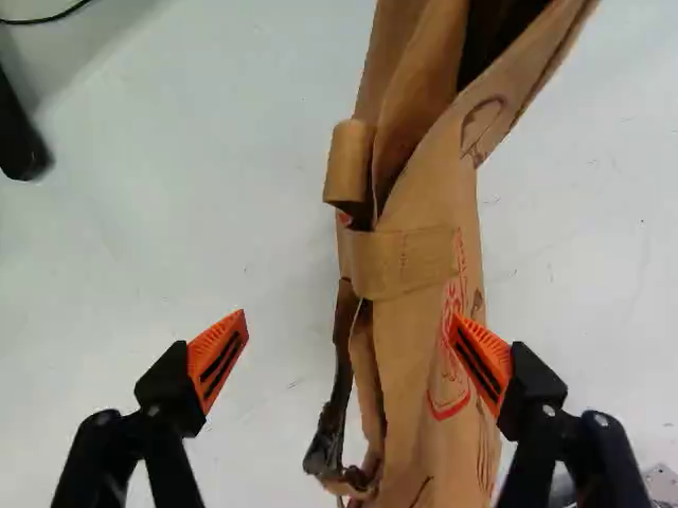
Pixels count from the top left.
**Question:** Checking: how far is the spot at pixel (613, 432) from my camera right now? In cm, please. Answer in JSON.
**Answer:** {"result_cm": 9.2}

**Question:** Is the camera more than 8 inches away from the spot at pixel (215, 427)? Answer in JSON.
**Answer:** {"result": true}

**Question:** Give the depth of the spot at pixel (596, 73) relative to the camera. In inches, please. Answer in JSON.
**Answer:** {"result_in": 13.1}

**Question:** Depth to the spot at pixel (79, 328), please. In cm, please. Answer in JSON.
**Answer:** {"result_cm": 43.5}

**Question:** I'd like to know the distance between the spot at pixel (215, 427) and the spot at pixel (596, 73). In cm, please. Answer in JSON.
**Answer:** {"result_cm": 80.9}

